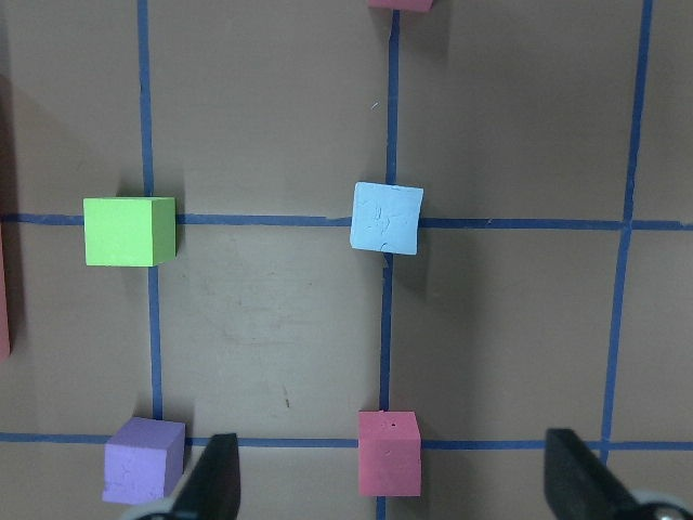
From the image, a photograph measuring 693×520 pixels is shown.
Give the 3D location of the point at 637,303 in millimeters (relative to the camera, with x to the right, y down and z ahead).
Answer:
(295, 47, 530)

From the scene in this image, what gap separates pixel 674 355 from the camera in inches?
21.42

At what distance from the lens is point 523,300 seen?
1.733 ft

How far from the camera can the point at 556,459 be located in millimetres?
134

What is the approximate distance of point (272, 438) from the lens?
55.7cm

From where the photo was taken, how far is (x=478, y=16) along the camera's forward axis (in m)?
0.47

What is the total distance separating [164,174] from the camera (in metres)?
0.50

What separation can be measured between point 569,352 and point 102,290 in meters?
0.49

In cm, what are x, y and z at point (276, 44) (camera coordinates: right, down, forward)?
(-7.3, -19.9, 47.2)

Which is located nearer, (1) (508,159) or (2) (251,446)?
(1) (508,159)

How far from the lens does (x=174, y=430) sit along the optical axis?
52.9 centimetres

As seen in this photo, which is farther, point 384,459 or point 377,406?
point 377,406

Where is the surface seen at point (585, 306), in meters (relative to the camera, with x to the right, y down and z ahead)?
(0.241, 0.050, 0.530)

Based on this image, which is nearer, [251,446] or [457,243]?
[457,243]

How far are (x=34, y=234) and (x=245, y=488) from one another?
0.35 meters

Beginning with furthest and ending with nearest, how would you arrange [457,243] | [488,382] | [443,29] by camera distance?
1. [488,382]
2. [457,243]
3. [443,29]

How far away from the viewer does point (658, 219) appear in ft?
1.67

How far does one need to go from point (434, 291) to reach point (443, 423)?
0.15 meters

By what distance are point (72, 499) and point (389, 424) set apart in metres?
0.38

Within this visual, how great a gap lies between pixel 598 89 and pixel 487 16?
12.6cm

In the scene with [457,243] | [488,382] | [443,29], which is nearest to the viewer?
[443,29]

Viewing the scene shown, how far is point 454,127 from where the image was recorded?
1.603ft

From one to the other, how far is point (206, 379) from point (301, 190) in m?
0.23
